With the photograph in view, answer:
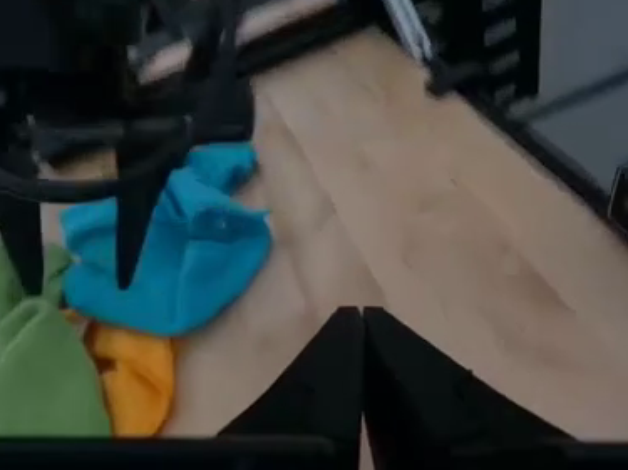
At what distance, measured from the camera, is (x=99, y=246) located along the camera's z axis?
419mm

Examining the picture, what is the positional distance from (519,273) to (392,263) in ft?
0.28

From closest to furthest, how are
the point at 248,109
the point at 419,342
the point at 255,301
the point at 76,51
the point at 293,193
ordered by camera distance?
the point at 419,342, the point at 76,51, the point at 248,109, the point at 255,301, the point at 293,193

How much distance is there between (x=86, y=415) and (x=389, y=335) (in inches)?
11.43

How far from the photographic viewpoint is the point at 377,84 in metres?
0.54

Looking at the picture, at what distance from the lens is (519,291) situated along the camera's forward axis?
1.092ft

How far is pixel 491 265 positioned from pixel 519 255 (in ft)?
0.06

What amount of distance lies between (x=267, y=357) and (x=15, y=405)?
0.15 meters

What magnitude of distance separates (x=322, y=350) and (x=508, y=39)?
0.69 metres

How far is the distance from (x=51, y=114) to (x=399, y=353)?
22.4 cm

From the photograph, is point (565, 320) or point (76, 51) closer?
point (76, 51)

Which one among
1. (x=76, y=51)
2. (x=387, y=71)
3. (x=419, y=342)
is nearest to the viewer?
(x=419, y=342)

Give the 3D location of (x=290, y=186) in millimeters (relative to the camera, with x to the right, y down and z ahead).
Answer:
(-20, -42, 470)

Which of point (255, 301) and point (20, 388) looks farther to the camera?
point (255, 301)

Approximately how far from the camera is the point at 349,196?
0.44 m

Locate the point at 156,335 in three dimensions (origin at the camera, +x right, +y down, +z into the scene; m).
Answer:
(-0.108, 0.069, 0.373)

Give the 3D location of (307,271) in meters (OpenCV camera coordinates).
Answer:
(-0.005, 0.027, 0.394)

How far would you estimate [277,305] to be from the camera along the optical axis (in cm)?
38.0

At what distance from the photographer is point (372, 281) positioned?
0.37 m

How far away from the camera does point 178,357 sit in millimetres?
373

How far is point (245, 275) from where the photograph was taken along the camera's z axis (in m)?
0.40

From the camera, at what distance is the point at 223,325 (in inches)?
15.03

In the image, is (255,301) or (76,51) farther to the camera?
(255,301)
